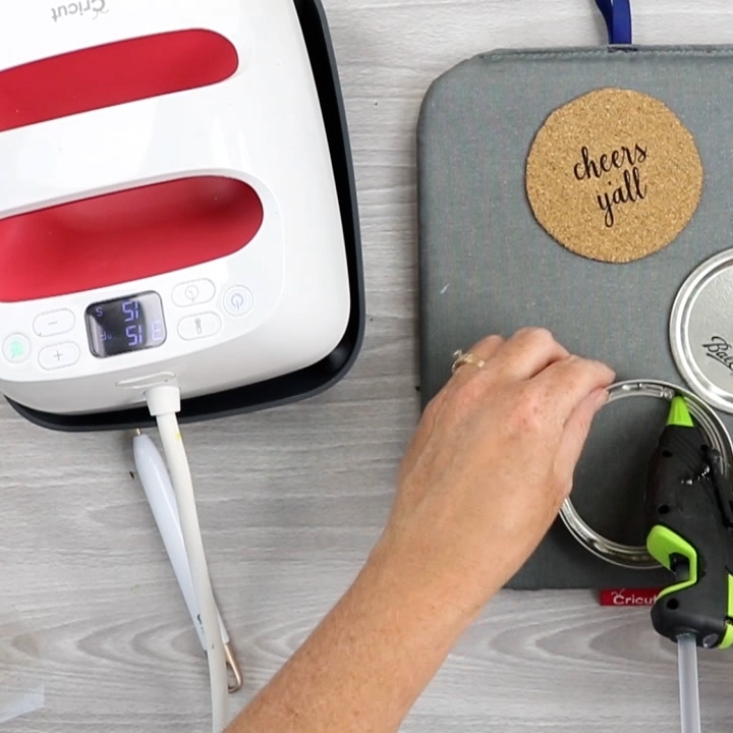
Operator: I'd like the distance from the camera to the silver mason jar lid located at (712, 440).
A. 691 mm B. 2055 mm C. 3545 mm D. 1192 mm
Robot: A
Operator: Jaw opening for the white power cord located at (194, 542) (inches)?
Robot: 0.3 in.
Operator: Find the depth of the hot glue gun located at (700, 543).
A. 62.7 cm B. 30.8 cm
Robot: A
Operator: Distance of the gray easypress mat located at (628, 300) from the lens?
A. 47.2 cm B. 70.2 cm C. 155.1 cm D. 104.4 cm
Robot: B
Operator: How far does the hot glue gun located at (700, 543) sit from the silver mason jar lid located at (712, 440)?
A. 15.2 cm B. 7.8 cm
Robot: B
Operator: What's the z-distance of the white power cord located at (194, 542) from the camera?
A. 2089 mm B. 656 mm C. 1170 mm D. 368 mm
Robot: B
